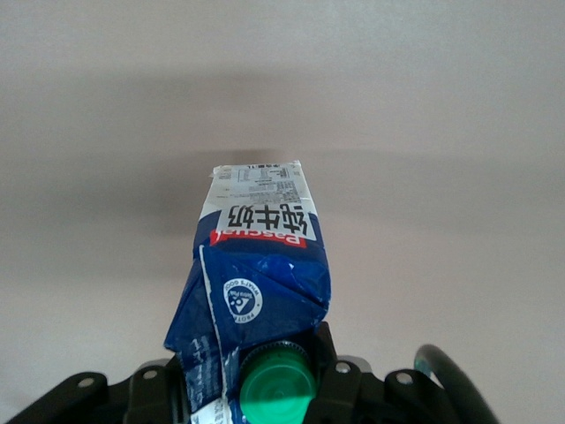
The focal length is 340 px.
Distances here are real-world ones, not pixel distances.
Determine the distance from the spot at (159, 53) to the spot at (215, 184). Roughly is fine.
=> Approximately 19 centimetres
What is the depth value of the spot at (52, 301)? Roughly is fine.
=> Approximately 49 centimetres
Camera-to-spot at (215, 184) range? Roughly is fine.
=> Approximately 24 centimetres
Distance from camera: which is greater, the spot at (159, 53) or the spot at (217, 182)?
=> The spot at (159, 53)
